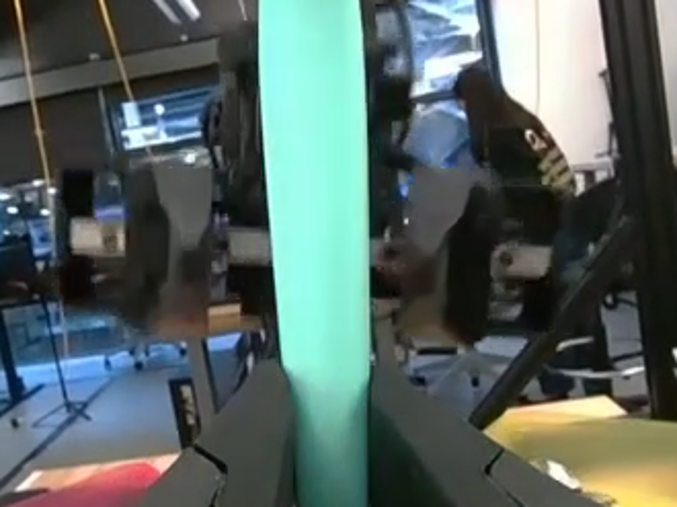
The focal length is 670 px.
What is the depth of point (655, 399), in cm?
63.2
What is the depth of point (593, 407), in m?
0.774
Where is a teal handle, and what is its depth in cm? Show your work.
Pixel: (312, 48)
Edges: (274, 250), (368, 245)
Size in the image = √((368 − 274)² + (250 − 245)²) = 94 px
Actual size ≈ 1.3 cm
Depth = focal length × actual size / size in the image = 670 × 1.3 / 94 = 9.3 cm
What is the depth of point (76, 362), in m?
4.757
